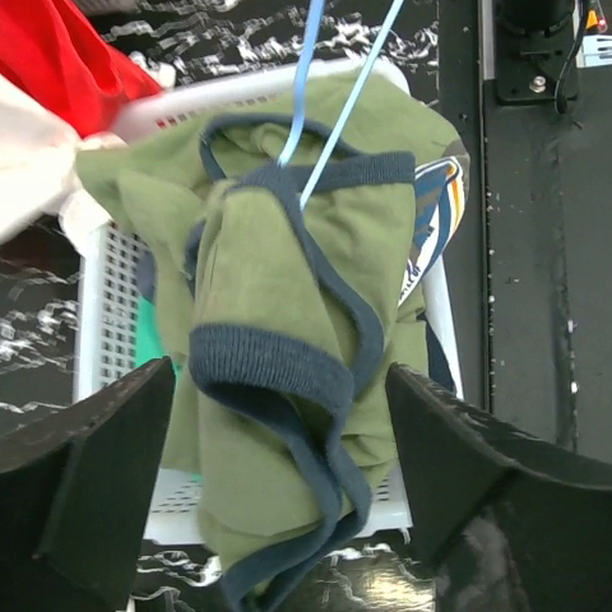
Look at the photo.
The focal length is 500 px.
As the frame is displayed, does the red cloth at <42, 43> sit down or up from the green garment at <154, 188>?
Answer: up
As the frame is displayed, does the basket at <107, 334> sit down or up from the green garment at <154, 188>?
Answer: down
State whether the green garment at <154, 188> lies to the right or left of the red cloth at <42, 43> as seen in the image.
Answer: right
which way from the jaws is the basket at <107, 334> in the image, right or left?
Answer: left
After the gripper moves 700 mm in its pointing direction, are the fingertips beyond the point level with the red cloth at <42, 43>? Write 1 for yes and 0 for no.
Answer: 1
